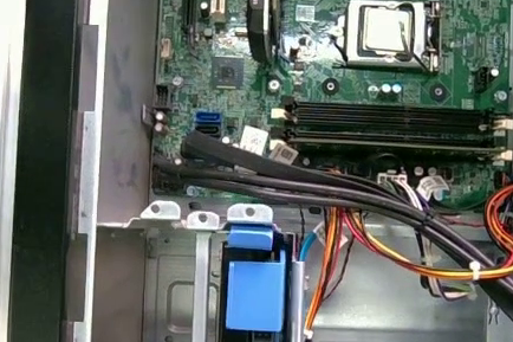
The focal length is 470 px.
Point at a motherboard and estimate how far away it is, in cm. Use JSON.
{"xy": [348, 51], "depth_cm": 32.0}
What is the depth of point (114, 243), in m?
0.26
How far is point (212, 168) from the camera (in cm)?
26.3
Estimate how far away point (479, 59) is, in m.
0.33
